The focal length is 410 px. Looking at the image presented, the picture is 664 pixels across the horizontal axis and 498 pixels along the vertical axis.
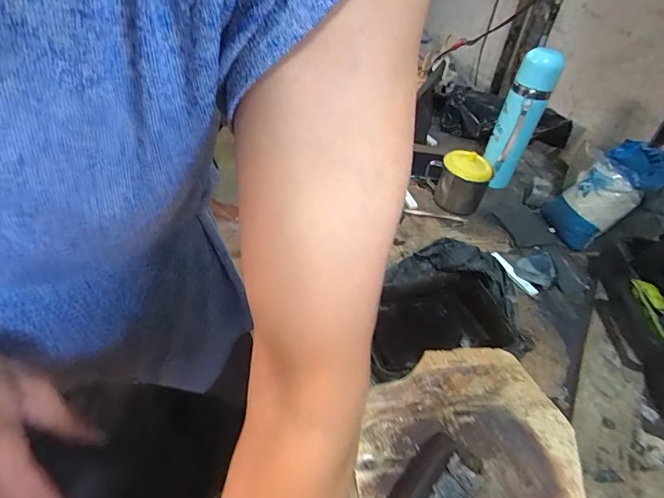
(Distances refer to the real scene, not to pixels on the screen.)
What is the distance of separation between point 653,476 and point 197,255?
0.491m

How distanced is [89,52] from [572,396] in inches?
20.81

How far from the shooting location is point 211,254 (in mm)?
481

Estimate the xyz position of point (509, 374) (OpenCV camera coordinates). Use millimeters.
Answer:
(174, 123, 402)

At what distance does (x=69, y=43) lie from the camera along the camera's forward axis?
0.156 meters

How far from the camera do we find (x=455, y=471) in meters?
0.313

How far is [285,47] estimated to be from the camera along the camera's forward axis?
155 millimetres

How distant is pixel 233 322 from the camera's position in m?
0.538

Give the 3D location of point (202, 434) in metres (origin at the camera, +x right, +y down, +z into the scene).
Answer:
(-0.109, 0.156, 0.346)

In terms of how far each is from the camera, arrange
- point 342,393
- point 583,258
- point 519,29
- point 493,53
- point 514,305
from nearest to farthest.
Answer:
point 342,393, point 514,305, point 583,258, point 519,29, point 493,53

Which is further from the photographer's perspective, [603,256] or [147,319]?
[603,256]

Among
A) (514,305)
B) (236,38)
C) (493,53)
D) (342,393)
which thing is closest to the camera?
(236,38)

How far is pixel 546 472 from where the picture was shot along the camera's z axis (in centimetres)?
34.1

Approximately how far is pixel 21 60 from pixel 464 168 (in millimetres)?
578

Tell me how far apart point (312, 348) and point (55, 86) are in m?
0.156

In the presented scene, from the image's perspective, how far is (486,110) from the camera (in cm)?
81.7

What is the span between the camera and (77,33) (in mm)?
153

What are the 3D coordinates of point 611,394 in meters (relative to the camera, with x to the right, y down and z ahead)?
(0.305, 0.160, 0.450)

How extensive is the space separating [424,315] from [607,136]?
0.546m

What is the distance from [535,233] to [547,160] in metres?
0.214

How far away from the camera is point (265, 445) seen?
23.0 cm

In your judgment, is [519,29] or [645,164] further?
[519,29]

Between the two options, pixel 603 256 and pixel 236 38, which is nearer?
pixel 236 38
